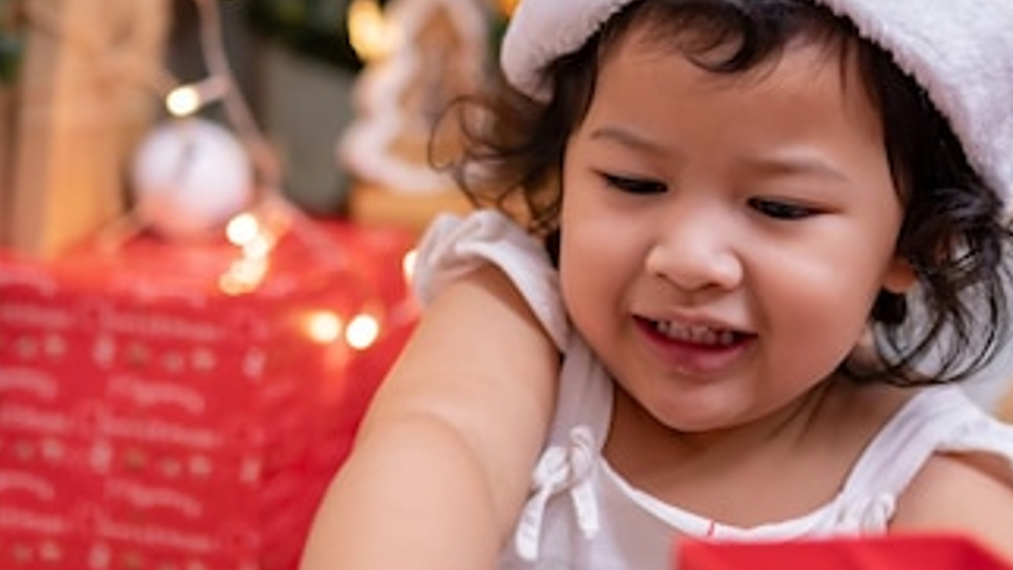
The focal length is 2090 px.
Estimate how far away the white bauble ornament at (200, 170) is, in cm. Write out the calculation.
Edge pixels: (130, 177), (253, 177)
True span ≈ 12.0 cm
Span in the image = 253 - 130 = 123 px
Distance = focal length · true span / span in the image = 2090 · 12.0 / 123 = 203.9 cm
